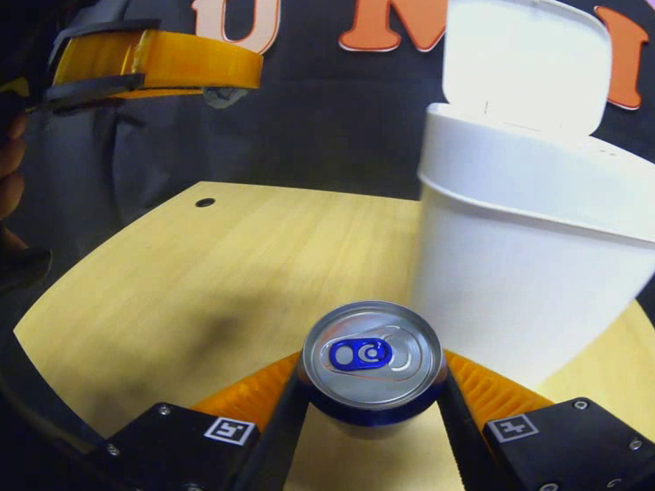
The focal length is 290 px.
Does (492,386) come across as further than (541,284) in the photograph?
No

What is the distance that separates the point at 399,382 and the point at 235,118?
76.1 centimetres

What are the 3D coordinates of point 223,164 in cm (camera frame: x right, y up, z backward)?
(-32.1, 27.2, -78.5)

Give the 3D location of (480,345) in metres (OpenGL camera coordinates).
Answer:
(0.127, -0.100, -0.204)

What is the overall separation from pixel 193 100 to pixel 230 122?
155mm

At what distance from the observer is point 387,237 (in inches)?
21.52

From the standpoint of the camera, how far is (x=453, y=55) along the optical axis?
0.725 ft

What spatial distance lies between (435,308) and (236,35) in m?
0.743

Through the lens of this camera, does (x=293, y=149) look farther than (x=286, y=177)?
No

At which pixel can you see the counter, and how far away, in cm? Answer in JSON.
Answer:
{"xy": [223, 263], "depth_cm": 48.5}

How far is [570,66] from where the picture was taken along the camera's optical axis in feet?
0.518

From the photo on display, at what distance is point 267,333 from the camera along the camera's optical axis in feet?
1.161

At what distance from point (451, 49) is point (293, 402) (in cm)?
36.9

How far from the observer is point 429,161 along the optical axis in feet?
0.511

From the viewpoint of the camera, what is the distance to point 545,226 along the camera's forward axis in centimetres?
12.5

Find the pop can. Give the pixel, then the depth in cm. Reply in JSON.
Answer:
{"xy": [371, 363], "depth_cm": 10.4}

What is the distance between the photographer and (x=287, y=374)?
0.408 feet

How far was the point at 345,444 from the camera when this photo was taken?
0.224 metres

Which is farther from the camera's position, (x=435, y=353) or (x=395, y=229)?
(x=395, y=229)
